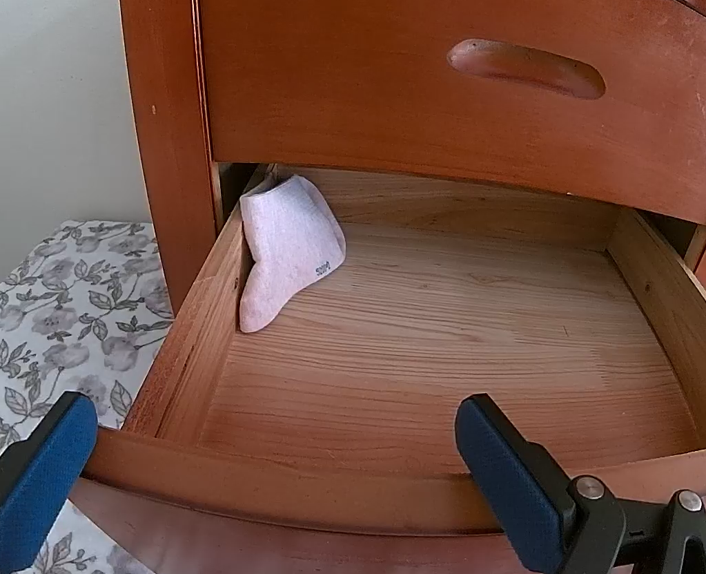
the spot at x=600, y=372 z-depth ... 26.7 cm
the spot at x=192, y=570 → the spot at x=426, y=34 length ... 28.5 cm
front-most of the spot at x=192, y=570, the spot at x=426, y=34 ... the spot at x=192, y=570
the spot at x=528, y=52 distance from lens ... 19.6 cm
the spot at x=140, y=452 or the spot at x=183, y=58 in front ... the spot at x=140, y=452
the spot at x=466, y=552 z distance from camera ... 10.2 cm
